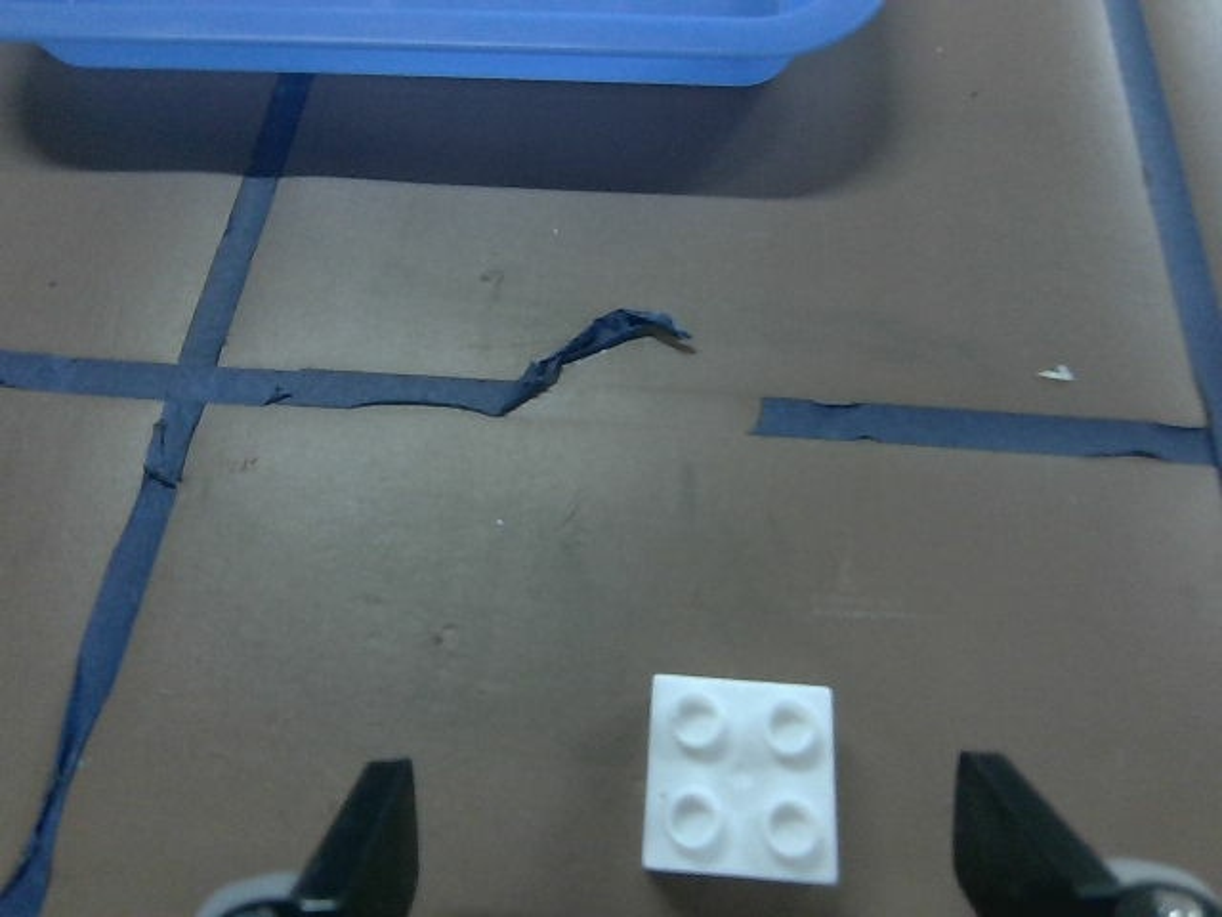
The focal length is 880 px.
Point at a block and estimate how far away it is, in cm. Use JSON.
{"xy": [739, 791], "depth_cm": 15.0}
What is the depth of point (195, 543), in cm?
19.5
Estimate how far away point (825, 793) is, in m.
0.149
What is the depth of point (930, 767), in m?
0.169
